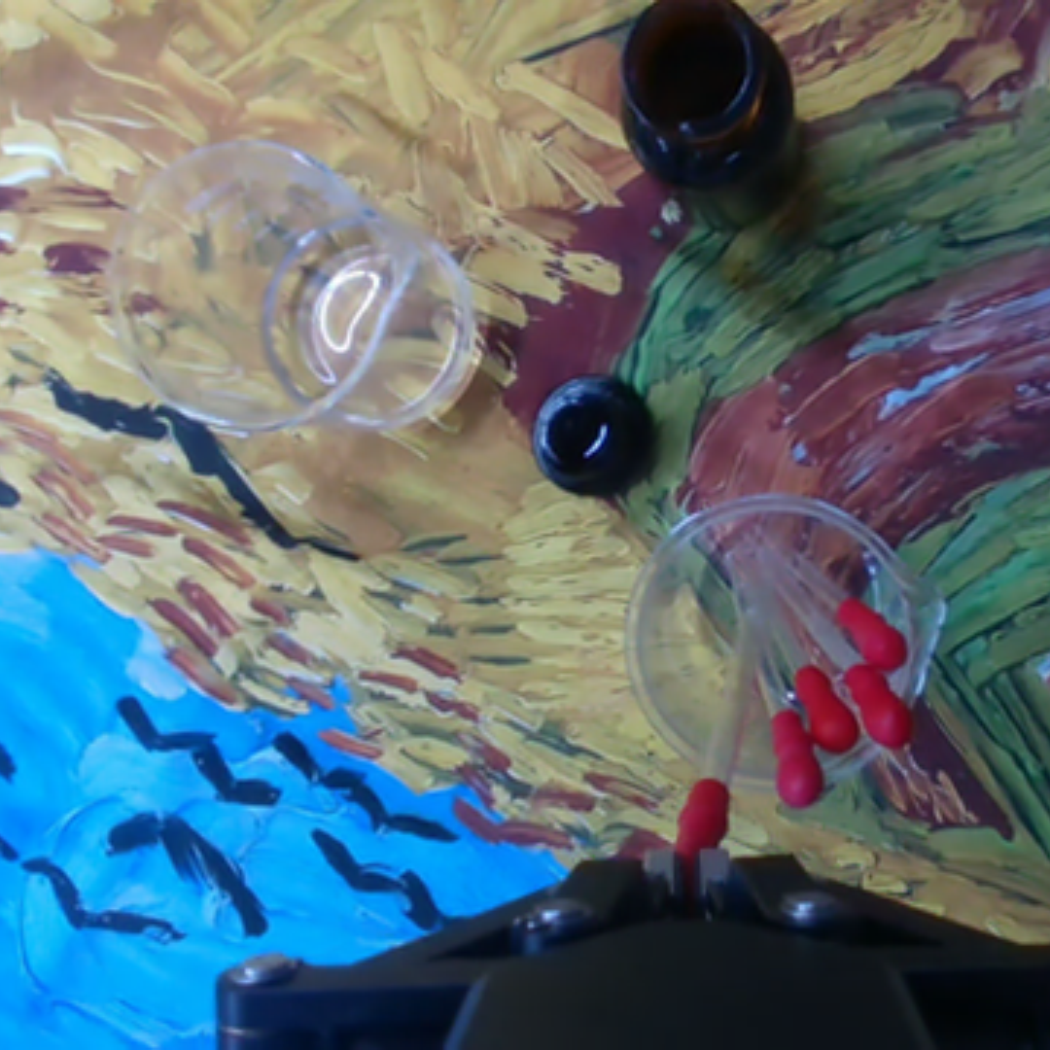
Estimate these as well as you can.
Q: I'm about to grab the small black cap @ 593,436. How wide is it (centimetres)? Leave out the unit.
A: 4.2
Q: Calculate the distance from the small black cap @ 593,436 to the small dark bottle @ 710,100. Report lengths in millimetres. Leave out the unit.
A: 131
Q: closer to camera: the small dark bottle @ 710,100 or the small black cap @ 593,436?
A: small dark bottle
